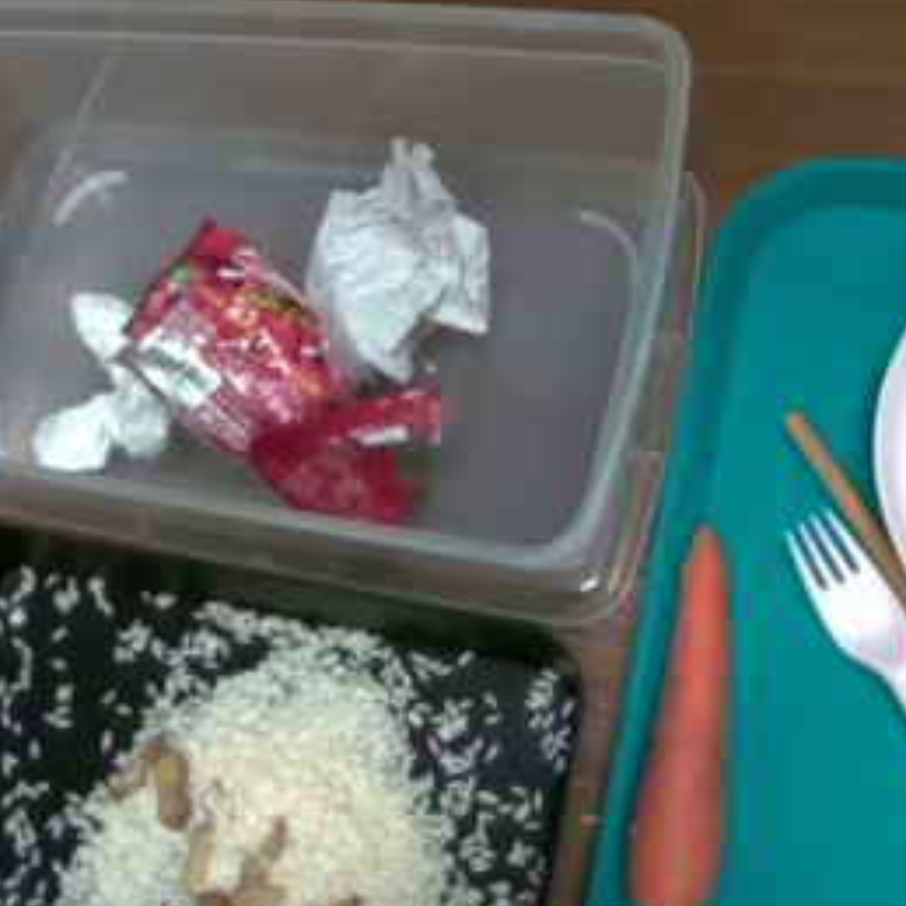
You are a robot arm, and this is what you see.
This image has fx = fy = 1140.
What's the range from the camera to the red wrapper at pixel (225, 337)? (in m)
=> I'd estimate 0.423 m.
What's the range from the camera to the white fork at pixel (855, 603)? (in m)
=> I'd estimate 0.384 m.
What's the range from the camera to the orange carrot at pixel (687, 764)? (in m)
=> I'd estimate 0.368 m.
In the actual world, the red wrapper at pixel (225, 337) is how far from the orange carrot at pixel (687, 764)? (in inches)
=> About 8.8 in, straight-line.
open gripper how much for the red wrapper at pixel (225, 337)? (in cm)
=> Around 7.7 cm, I'd say.
